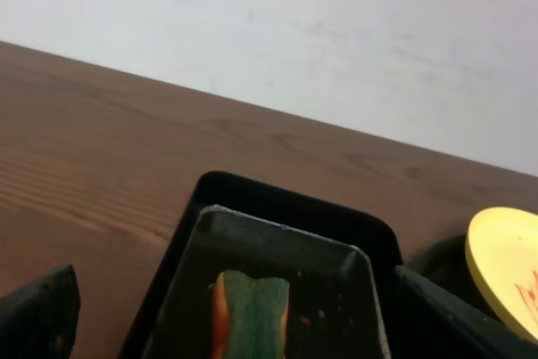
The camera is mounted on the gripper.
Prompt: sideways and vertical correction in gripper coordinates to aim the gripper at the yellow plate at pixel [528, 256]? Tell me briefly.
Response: Go 307 mm to the right and 189 mm down.

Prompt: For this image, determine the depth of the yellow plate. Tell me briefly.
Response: Depth: 378 mm.

